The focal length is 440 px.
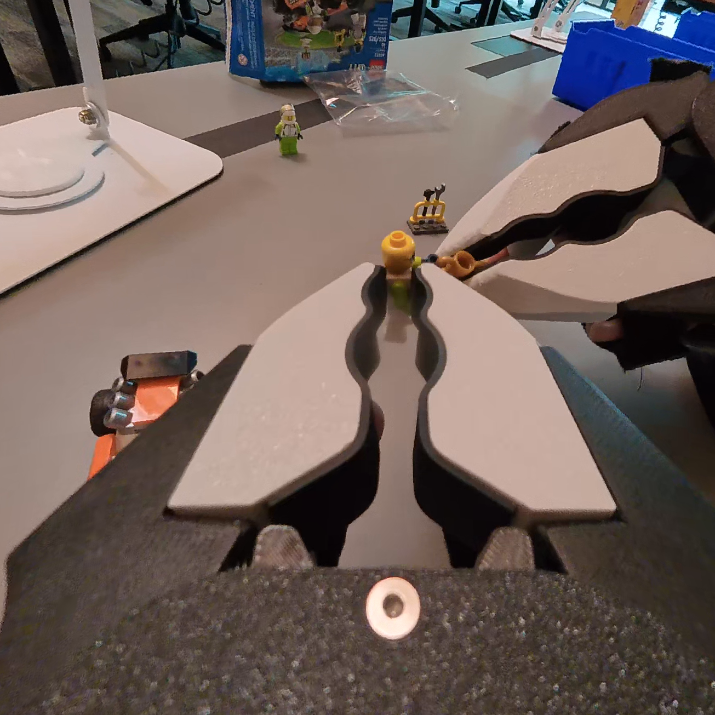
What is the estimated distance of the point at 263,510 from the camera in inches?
2.66

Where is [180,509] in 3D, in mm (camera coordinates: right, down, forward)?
(-24, 20, 68)

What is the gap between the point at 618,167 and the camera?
0.140 meters

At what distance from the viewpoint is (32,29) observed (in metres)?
2.252

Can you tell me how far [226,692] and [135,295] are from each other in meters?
0.265

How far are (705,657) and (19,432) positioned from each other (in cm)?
25.2

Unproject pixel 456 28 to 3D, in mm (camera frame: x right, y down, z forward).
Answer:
(841, -2815, 3354)

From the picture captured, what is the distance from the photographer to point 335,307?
0.350ft

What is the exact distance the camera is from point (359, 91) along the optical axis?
1.559 feet

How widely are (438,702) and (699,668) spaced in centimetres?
2.7

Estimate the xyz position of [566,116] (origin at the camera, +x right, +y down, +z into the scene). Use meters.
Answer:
(0.312, -0.360, 0.586)

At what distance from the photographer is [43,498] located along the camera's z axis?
20.3cm

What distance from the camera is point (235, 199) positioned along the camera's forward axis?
1.139 feet

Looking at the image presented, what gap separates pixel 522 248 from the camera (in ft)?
0.591

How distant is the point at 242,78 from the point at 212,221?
0.294 metres

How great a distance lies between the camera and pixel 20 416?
0.224m
